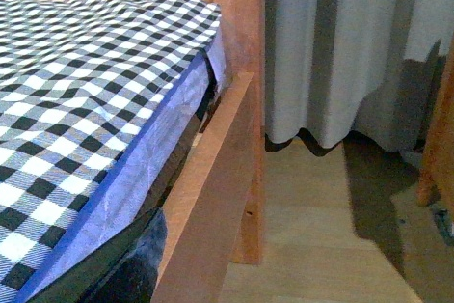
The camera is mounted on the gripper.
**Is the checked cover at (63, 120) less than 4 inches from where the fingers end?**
no

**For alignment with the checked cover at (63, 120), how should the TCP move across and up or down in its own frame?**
left: 5.4 inches, then down: 1.2 inches

